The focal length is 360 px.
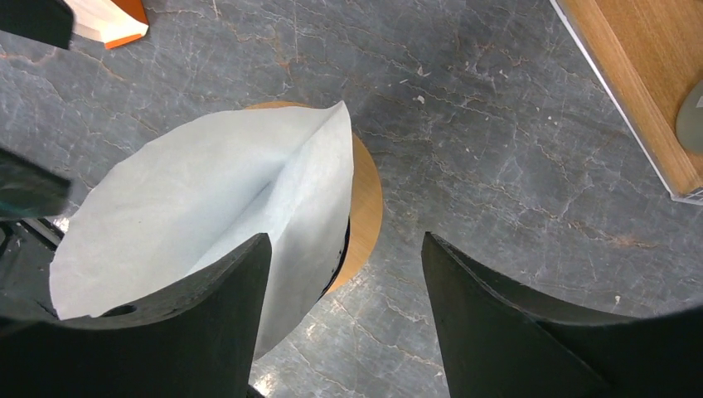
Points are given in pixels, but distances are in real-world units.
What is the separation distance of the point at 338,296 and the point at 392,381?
0.108 meters

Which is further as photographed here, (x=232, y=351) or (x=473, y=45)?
(x=473, y=45)

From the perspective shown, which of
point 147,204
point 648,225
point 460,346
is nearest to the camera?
point 460,346

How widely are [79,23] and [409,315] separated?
42.6 cm

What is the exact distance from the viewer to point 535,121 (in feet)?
1.066

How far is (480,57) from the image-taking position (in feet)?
1.057

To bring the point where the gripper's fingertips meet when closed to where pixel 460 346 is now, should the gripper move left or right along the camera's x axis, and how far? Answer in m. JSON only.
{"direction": "right", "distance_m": 0.033}

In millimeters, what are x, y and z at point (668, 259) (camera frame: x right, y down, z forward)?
(296, 56, 328)

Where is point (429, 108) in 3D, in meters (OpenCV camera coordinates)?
(0.074, -0.085, 0.333)

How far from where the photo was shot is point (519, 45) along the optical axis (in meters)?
0.317

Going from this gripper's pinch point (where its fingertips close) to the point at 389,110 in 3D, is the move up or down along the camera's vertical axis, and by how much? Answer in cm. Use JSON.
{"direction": "up", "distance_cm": 10.2}

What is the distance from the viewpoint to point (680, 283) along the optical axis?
33.0 cm

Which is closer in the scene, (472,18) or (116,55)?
(472,18)

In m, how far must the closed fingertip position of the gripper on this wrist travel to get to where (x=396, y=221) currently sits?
0.208

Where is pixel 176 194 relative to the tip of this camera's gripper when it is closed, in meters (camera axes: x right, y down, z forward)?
(-0.073, -0.020, 0.005)

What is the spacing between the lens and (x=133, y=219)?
152 millimetres

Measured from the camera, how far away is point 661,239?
327mm

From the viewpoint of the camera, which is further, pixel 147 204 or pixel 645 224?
pixel 645 224

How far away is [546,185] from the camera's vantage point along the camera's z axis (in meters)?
0.331

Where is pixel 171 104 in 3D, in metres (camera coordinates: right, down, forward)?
(-0.182, -0.096, 0.361)

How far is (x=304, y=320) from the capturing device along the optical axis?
377mm

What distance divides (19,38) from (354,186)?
16.36 inches

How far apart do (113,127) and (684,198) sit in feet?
1.785

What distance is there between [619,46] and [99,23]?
46.9 centimetres

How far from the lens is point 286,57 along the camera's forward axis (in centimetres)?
34.1

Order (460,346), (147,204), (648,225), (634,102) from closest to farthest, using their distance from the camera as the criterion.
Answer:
1. (460,346)
2. (147,204)
3. (634,102)
4. (648,225)

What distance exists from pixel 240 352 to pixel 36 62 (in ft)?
1.435
